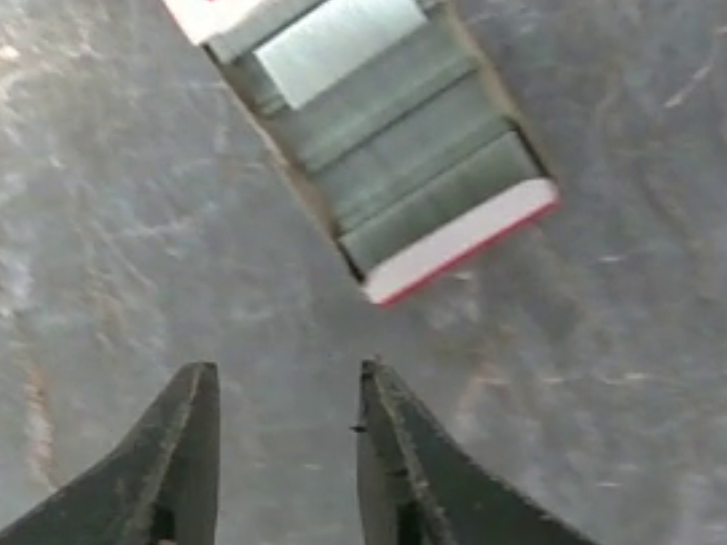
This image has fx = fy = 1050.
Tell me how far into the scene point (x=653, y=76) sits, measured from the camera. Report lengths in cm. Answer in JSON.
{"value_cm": 19.2}
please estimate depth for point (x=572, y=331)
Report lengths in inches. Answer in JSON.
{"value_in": 8.3}
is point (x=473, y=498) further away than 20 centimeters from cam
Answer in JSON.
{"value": false}
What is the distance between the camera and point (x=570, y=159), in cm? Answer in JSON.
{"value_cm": 19.7}
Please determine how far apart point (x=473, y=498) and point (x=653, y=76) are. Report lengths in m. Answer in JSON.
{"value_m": 0.118}
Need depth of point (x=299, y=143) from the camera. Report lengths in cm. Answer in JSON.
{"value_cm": 18.5}
